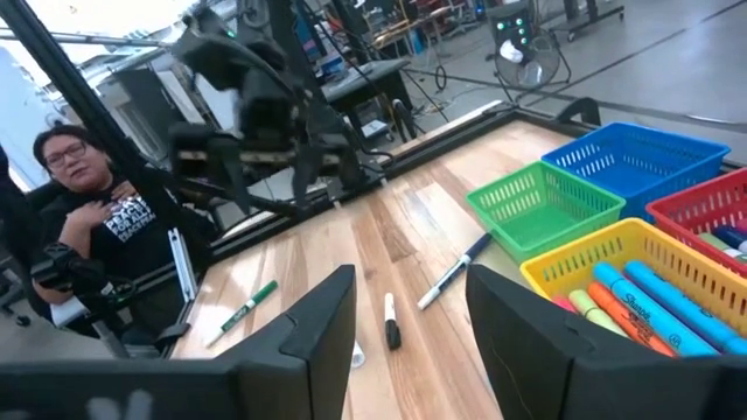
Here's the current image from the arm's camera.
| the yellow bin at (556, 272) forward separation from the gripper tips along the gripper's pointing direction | 8.1 inches. |
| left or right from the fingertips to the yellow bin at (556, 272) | Right. |
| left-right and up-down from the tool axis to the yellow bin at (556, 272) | Right: 6.0 inches and down: 4.6 inches. |
